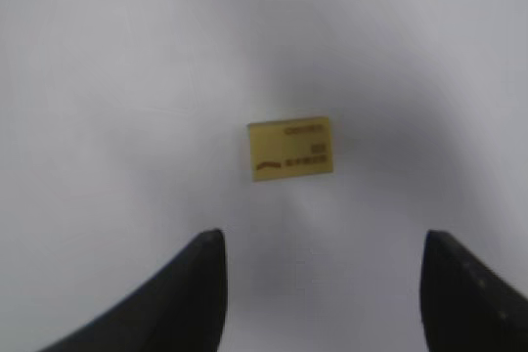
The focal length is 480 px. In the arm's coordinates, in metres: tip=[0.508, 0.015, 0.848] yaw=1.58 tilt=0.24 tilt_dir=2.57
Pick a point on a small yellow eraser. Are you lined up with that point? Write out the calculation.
Small yellow eraser: at (287, 149)
Spot straight below the gripper: (295, 191)
Gap right in the picture ~ -0.004 m
Gap up in the picture ~ 0.019 m
Picture right, in the arm's axes = (cos(yaw), sin(yaw)) = (cos(1.58), sin(1.58)) = (-0.009, 1.000)
Picture up, in the arm's axes = (-sin(yaw), cos(yaw)) = (-1.000, -0.009)
Move = gap right * picture right + gap up * picture up = -0.004 * (-0.009, 1.000) + 0.019 * (-1.000, -0.009) = (-0.019, -0.004) m
Target = tip + move = (0.508, 0.015) + (-0.019, -0.004) = (0.489, 0.011) m
Length of the move = sqrt((-0.019)**2 + (-0.004)**2) = 0.019 m
Lined up (within 0.02 m)? 0.019 < 0.02, so yes
